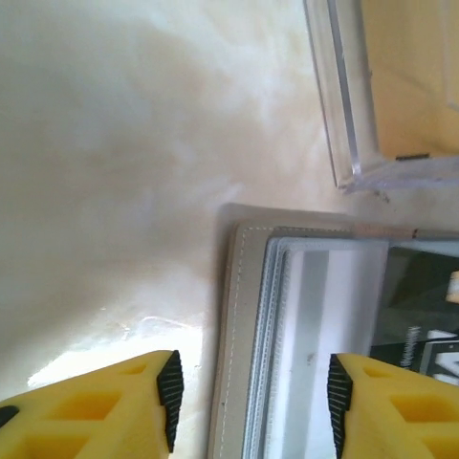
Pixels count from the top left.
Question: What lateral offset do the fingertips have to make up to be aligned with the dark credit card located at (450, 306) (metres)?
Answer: 0.070 metres right or so.

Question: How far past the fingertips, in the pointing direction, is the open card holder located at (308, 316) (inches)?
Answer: The open card holder located at (308, 316): 1.8 inches.

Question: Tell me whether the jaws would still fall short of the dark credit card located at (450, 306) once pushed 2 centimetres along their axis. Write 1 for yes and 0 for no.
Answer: 1

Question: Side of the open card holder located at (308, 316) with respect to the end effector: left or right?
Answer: Right.

